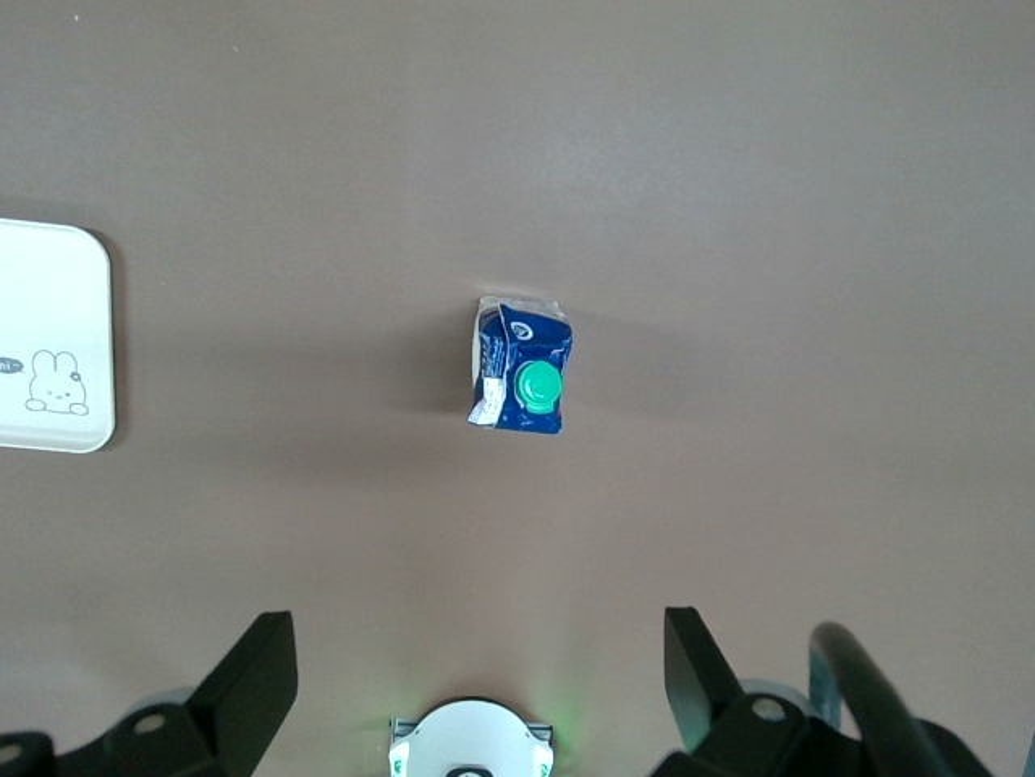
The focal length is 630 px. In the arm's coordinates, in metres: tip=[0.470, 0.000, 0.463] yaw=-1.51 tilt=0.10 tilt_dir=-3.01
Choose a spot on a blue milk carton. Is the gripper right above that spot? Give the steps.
Blue milk carton: pixel (523, 335)
Going straight down, the gripper lands at: (498, 392)
Offset right in the image ≈ 0.018 m
Offset up in the image ≈ 0.036 m
Image right, in the arm's axes = (cos(yaw), sin(yaw)) = (cos(-1.51), sin(-1.51)) = (0.061, -0.998)
Image up, in the arm's axes = (-sin(yaw), cos(yaw)) = (0.998, 0.061)
Move = offset right × image right + offset up × image up = 0.018 × (0.061, -0.998) + 0.036 × (0.998, 0.061) = (0.037, -0.016) m
Goal = tip + move = (0.470, 0.000) + (0.037, -0.016) = (0.507, -0.016) m
Distance to move = √(0.037² + (-0.016)²) = 0.040 m
Lined up (within 0.02 m)? 0.040 ≥ 0.02, so no
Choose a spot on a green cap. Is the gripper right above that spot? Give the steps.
Green cap: pixel (537, 381)
Going straight down, the gripper lands at: (498, 392)
Offset right in the image ≈ 0.026 m
Offset up in the image ≈ 0.007 m
Image right, in the arm's axes = (cos(yaw), sin(yaw)) = (cos(-1.51), sin(-1.51)) = (0.061, -0.998)
Image up, in the arm's axes = (-sin(yaw), cos(yaw)) = (0.998, 0.061)
Move = offset right × image right + offset up × image up = 0.026 × (0.061, -0.998) + 0.007 × (0.998, 0.061) = (0.009, -0.026) m
Goal = tip + move = (0.470, 0.000) + (0.009, -0.026) = (0.479, -0.026) m
Distance to move = √(0.009² + (-0.026)²) = 0.028 m
Lined up (within 0.02 m)? 0.028 ≥ 0.02, so no
